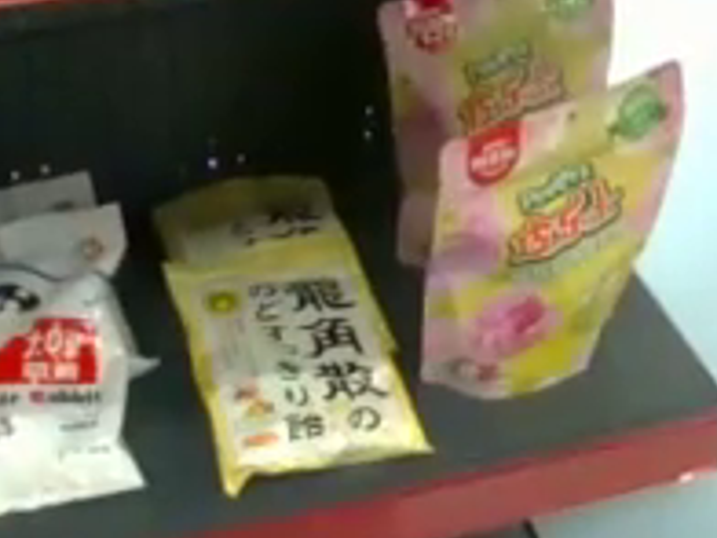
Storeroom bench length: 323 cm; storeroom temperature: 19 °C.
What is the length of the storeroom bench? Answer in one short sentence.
The storeroom bench is 323 cm long.
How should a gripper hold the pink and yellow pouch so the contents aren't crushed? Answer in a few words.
Gently, by its sides
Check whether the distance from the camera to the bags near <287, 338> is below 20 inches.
No
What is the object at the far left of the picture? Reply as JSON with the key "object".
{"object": "white bag with a red label"}
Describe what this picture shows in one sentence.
Several colorful packaged products, in white, yellow and pink bags, sit on a dark shelf with a red front edge.
